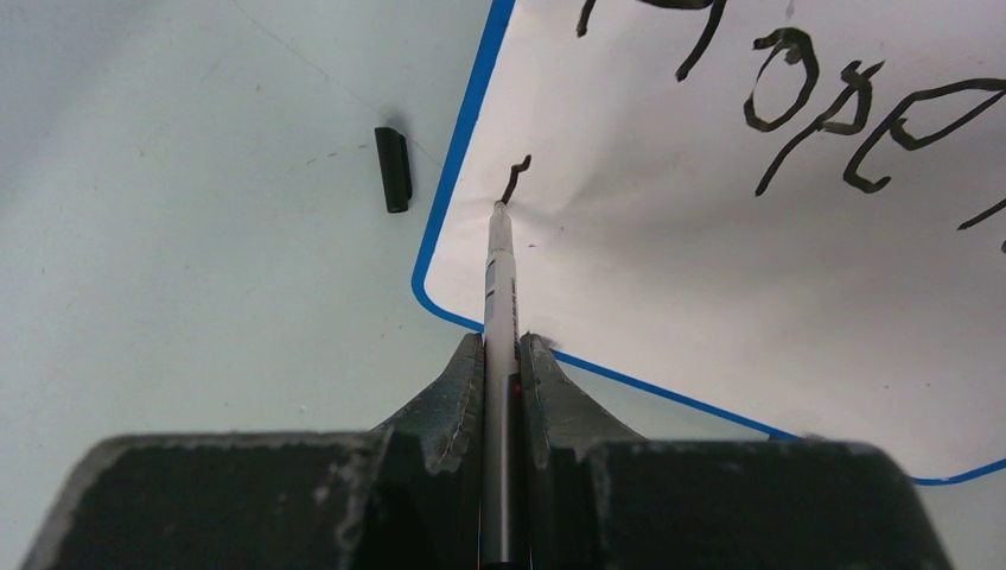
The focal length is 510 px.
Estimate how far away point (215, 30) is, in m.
0.252
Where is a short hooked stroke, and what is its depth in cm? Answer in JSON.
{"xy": [515, 178], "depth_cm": 18.0}
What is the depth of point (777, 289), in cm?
19.5
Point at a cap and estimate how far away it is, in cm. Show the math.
Position in the image: (393, 170)
Endpoints: (388, 128), (402, 212)
Span in the image = √((402 − 388)² + (212 − 128)²) = 85 px
Physical span ≈ 4.2 cm
Distance from the camera = focal length × physical span / span in the image = 510 × 4.2 / 85 = 25.2 cm
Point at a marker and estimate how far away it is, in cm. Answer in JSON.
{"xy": [498, 273], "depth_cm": 15.8}
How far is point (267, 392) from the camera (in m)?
0.252
